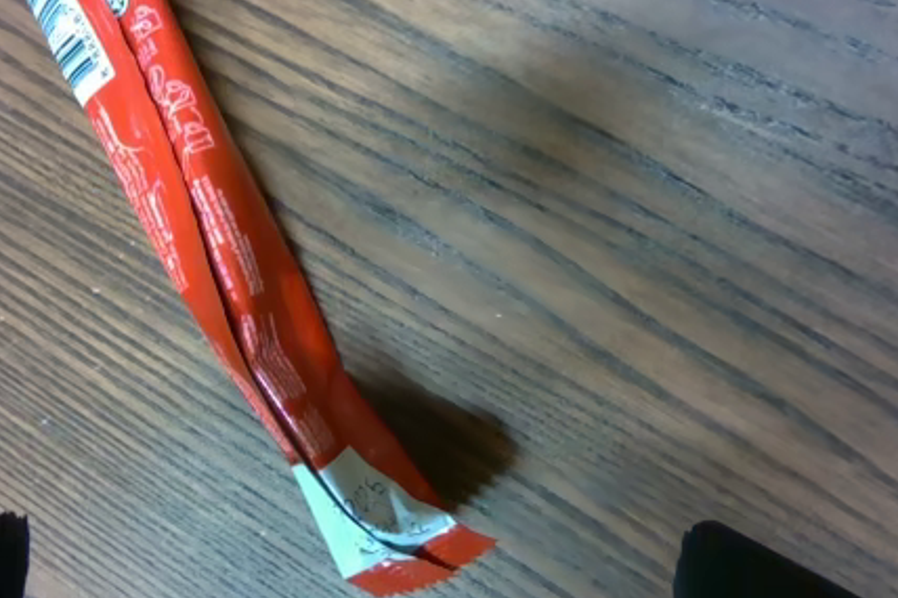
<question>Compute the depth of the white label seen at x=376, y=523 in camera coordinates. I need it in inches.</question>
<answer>4.7 inches.</answer>
